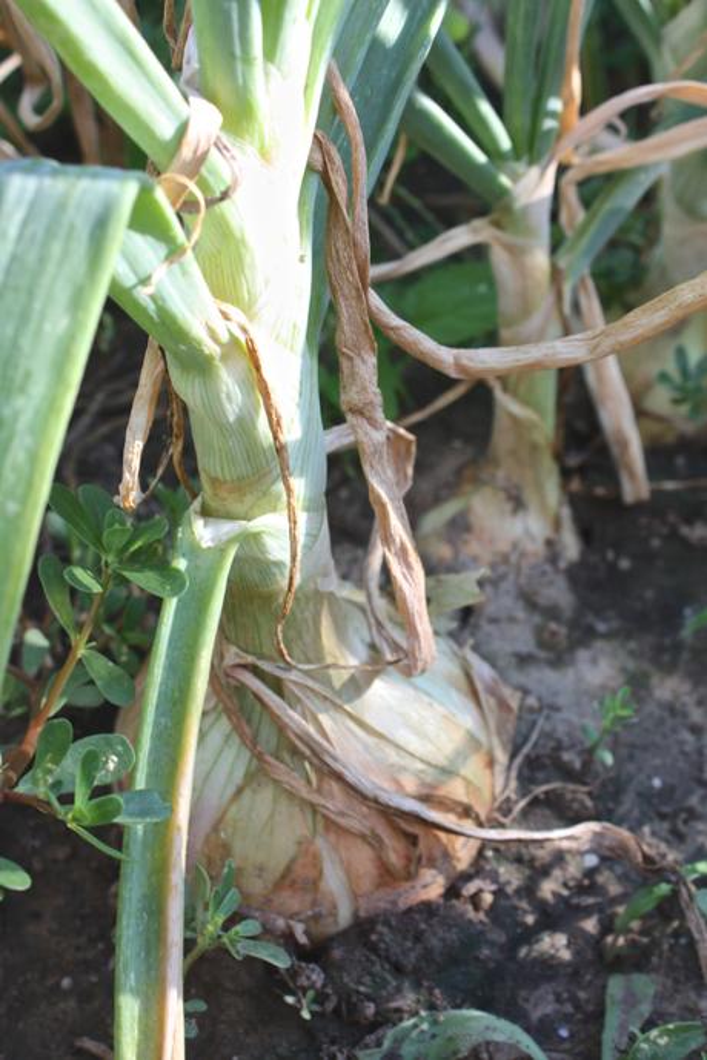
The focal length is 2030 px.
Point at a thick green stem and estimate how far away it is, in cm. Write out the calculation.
Position in the image: (527, 295)
Endpoints: (549, 169), (549, 440)
Size in the image = 440 - 169 = 271 px
Actual size ≈ 8.7 cm
Depth = focal length · actual size / size in the image = 2030 · 8.7 / 271 = 65.2 cm
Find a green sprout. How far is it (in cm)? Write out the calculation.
Position in the image: (609, 724)
Endpoints: (594, 758), (627, 685)
Size in the image = √((627 - 594)² + (758 - 685)²) = 80 px
Actual size ≈ 2.4 cm
Depth = focal length · actual size / size in the image = 2030 · 2.4 / 80 = 60.9 cm
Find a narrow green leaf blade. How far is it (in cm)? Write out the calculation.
Position in the image: (469, 97)
Endpoints: (435, 39), (507, 160)
Size in the image = √((507 - 435)² + (160 - 39)²) = 141 px
Actual size ≈ 4.2 cm
Depth = focal length · actual size / size in the image = 2030 · 4.2 / 141 = 60.5 cm
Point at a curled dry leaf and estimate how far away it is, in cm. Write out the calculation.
Position in the image: (366, 381)
Endpoints: (334, 72), (412, 672)
Size in the image = √((412 - 334)² + (672 - 72)²) = 605 px
Actual size ≈ 15.6 cm
Depth = focal length · actual size / size in the image = 2030 · 15.6 / 605 = 52.3 cm
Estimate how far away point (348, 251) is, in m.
0.511
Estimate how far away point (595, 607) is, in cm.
68.5
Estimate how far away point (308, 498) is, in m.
0.526
